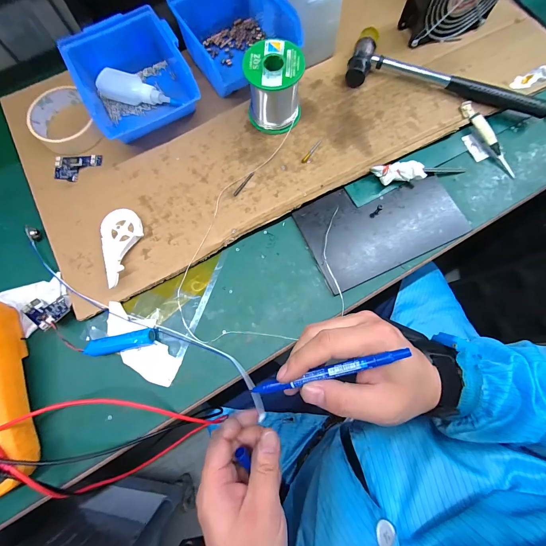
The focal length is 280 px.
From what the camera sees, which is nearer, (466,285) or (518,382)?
(518,382)

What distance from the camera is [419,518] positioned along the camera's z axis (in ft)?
0.735

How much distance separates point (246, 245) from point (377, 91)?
0.276 metres

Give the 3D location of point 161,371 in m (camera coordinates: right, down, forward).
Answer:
(-0.121, 0.108, 0.304)

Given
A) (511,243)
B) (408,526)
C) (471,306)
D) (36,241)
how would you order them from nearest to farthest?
1. (408,526)
2. (36,241)
3. (511,243)
4. (471,306)

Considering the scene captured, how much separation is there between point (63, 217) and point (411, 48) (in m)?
0.517

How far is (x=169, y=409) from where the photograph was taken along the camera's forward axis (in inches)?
11.82

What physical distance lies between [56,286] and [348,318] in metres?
0.329

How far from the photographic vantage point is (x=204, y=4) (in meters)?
0.366

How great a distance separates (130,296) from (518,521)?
379mm

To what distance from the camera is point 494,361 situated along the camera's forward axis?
242 mm

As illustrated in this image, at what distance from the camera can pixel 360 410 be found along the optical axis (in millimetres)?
199

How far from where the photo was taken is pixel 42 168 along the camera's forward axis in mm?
361

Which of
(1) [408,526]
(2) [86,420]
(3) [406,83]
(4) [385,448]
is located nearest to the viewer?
(1) [408,526]

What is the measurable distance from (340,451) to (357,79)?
0.450 meters

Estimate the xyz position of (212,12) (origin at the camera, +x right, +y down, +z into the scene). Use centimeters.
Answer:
(-8.2, -35.3, 37.7)

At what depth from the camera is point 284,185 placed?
13.67 inches

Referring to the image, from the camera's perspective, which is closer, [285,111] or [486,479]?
[486,479]

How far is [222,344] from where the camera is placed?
12.32 inches

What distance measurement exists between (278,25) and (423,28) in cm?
19.2

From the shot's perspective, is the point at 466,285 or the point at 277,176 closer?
the point at 277,176

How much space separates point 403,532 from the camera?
8.67 inches

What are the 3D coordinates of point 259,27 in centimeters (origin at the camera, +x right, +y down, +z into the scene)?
(-1.9, -35.1, 39.9)
